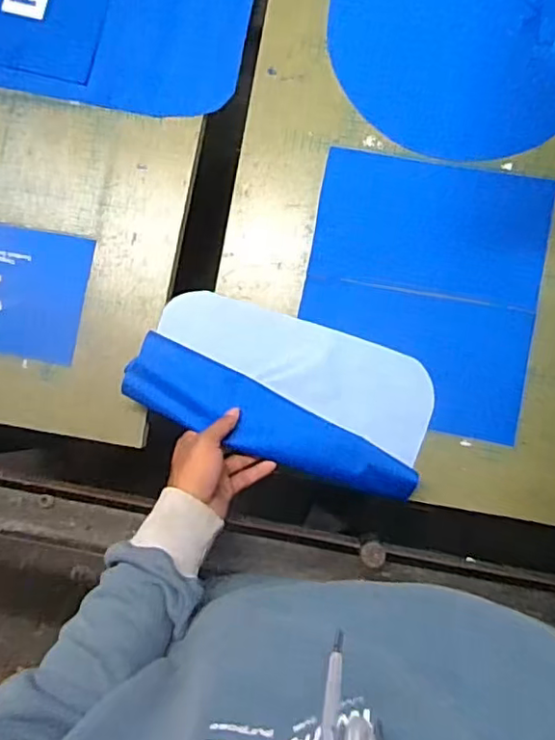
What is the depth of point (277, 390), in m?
0.64
